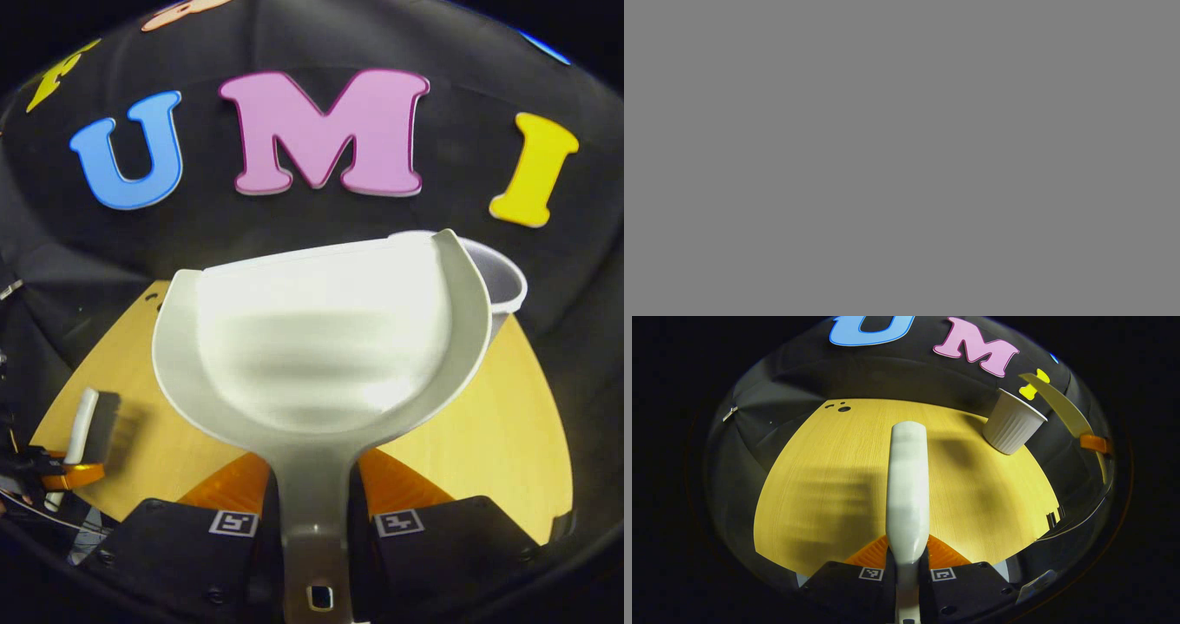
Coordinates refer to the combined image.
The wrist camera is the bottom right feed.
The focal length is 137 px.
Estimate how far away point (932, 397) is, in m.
0.558
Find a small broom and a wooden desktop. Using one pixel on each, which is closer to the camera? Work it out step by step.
Small broom: at (907, 487), depth ≈ 11.7 cm
Wooden desktop: at (824, 487), depth ≈ 25.5 cm
Comparison: 11.7 < 25.5
Closer to the camera: small broom
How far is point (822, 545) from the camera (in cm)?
18.4
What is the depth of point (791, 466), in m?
0.272
